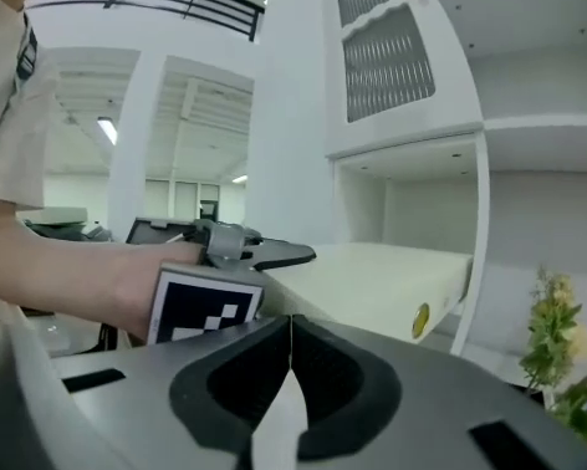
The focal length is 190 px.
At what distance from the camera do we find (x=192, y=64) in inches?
39.87

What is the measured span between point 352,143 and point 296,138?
0.644 meters

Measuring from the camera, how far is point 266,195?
45.08 inches

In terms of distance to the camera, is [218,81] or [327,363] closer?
[327,363]

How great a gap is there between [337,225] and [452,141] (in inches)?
10.22

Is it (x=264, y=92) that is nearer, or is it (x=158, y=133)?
(x=264, y=92)

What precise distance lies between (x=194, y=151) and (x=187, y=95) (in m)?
1.776

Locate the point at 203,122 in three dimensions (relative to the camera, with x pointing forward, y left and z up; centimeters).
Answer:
(211.4, 120.9, 148.5)

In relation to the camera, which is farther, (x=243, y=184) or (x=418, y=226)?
(x=243, y=184)

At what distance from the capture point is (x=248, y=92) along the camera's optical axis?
56.36 inches

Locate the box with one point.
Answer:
(377, 282)

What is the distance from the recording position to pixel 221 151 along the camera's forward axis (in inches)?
124.92

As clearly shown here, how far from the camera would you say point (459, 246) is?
0.365 meters

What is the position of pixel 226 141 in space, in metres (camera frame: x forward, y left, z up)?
(2.756, 1.093, 1.523)

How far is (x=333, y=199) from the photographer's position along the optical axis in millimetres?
392

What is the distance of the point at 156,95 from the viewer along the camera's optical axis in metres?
0.928

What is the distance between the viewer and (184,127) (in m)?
2.134

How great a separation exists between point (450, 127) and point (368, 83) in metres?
0.188
